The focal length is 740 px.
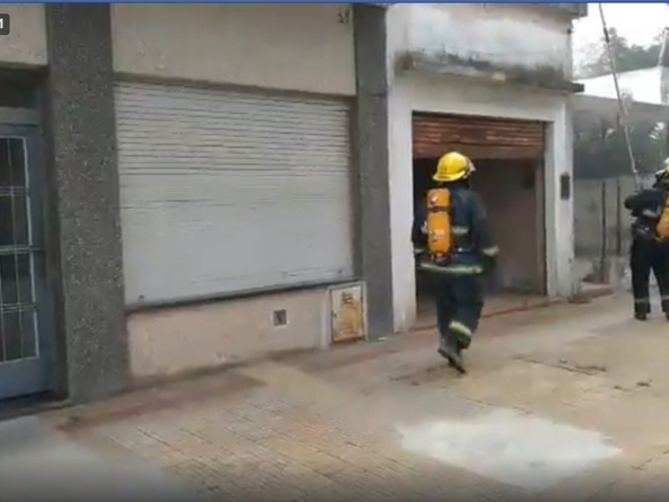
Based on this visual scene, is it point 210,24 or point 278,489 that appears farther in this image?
point 210,24

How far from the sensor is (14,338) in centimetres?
559

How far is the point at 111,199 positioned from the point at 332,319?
257cm

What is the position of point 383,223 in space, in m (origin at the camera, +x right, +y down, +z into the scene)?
(0.52, -0.29, 7.85)

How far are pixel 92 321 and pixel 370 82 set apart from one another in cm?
372

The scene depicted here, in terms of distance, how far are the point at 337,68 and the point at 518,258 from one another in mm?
4536

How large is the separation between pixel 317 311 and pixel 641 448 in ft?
11.5

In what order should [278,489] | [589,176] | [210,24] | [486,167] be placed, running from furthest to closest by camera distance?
[589,176] → [486,167] → [210,24] → [278,489]

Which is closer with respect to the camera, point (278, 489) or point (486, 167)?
point (278, 489)

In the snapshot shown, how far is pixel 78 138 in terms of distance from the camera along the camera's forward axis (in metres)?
5.60

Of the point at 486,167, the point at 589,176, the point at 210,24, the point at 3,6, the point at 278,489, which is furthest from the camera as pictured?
the point at 589,176

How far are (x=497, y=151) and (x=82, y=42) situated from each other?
544 centimetres

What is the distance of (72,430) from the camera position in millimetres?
5045

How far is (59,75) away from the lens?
18.0 ft

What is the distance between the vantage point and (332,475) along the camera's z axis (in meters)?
4.16

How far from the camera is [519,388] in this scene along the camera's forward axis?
5795mm

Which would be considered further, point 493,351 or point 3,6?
point 493,351

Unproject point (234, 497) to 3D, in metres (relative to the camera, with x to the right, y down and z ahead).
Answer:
(-0.53, 1.29, 3.91)

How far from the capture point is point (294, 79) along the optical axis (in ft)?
22.8

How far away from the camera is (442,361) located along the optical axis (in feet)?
21.8

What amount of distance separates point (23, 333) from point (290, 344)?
2380mm

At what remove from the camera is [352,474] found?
418 cm

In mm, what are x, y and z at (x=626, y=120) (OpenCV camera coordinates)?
(4754, -2115, 12025)
